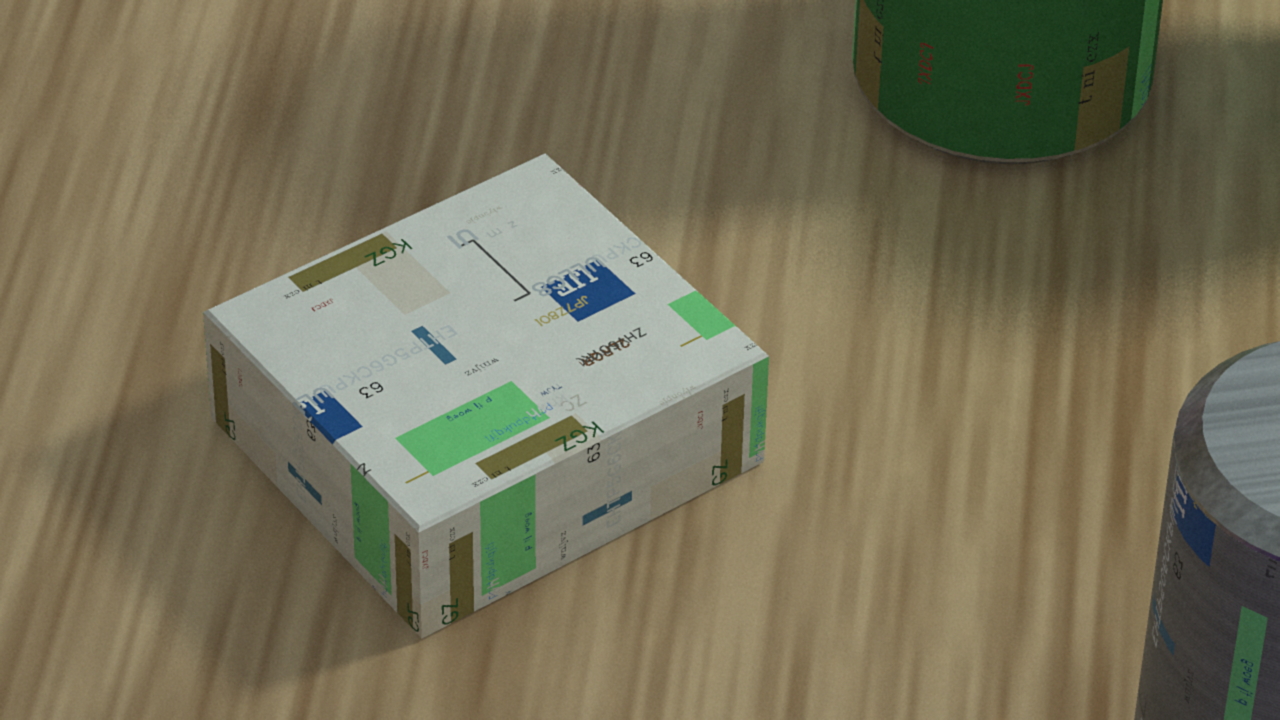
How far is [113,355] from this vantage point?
0.875 meters

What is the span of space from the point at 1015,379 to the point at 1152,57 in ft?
0.302

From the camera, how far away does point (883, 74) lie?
0.920 metres

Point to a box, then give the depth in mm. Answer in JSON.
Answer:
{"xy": [485, 391], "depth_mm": 825}

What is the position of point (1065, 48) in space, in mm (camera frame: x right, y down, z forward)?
(89, -65, 897)

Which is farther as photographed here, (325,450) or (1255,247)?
(1255,247)

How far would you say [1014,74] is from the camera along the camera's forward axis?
90.0cm

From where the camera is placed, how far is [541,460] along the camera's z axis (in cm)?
81.1

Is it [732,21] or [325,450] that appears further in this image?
[732,21]

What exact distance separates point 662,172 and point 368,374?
0.382ft

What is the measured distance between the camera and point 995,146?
3.000 feet

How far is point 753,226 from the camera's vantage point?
90.7cm

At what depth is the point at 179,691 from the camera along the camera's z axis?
2.650ft

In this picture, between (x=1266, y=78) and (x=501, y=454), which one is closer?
(x=501, y=454)

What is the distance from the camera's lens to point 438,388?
2.707ft

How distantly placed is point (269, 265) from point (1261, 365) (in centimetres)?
27.8

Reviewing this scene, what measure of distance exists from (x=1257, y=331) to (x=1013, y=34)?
80mm

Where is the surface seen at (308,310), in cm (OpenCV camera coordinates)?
(-6.5, -1.0, 84.1)
